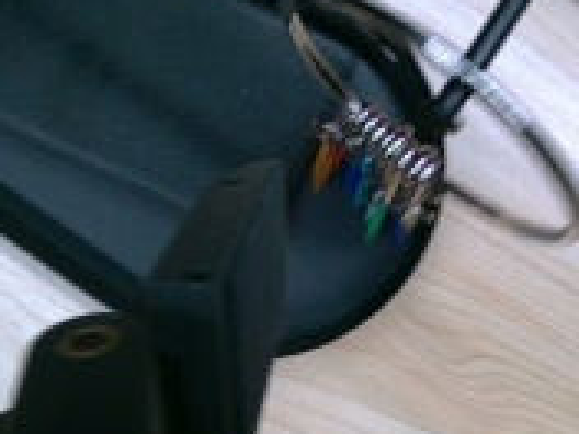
### The surface at 166,238: less than 0.73 m from camera? Format: JSON
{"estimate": true}

### What's the distance from my viewpoint to the surface at 333,366 (metres)? Format: JSON
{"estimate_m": 0.313}

### Quick one: depth of the surface at 8,44 (metres)? Format: JSON
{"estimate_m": 0.305}

### If I'm looking through this camera, how far away is the surface at 396,90 (metres)? Format: JSON
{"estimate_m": 0.306}

### Looking at this photo, what's the depth of the surface at 330,202 (metres)? Format: JSON
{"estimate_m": 0.310}

